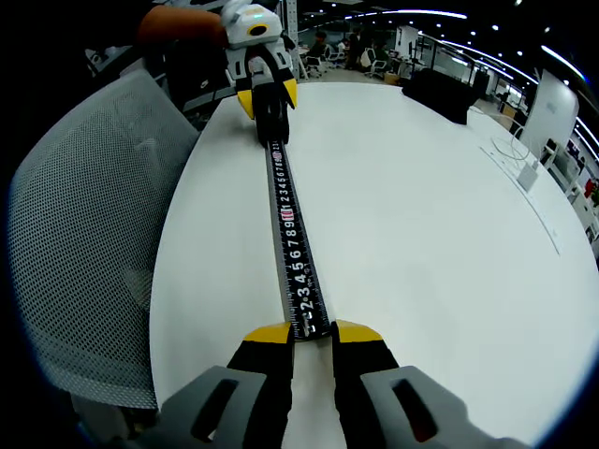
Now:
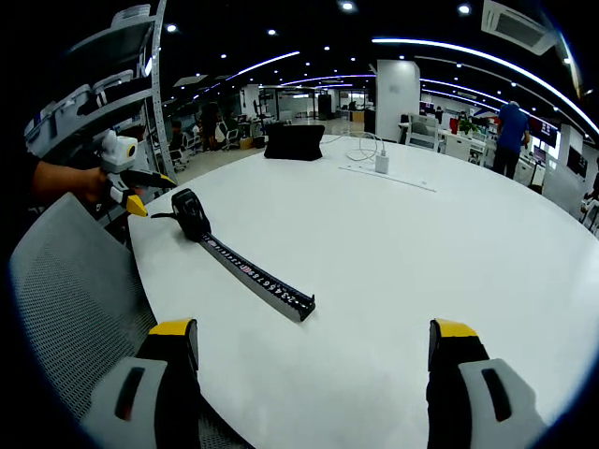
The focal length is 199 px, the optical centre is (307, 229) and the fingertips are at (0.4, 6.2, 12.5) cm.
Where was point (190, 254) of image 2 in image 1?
[248, 163]
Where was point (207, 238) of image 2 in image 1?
[276, 147]
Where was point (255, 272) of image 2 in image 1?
[294, 221]
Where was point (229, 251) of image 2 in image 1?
[288, 177]
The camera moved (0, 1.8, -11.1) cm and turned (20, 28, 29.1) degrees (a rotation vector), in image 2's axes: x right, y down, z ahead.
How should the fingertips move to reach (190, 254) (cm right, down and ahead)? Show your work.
Same point in image 1: (248, 163)
Lens distortion: too large to triangulate
Depth by eye ~ 29.0 cm
Right of the camera ~ -19.6 cm
Down from the camera ~ 4.2 cm
Offset = (right, down, depth) - fingertips = (-19.6, 4.2, 29.0) - (0.4, 6.2, 12.5) = (-20.0, -2.0, 16.5) cm
Between the fingers? no
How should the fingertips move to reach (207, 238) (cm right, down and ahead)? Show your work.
Same point in image 1: (276, 147)
Lens distortion: too large to triangulate
Depth by eye ~ 31.2 cm
Right of the camera ~ -17.2 cm
Down from the camera ~ 1.4 cm
Offset = (right, down, depth) - fingertips = (-17.2, 1.4, 31.2) - (0.4, 6.2, 12.5) = (-17.6, -4.8, 18.7) cm
Between the fingers? no
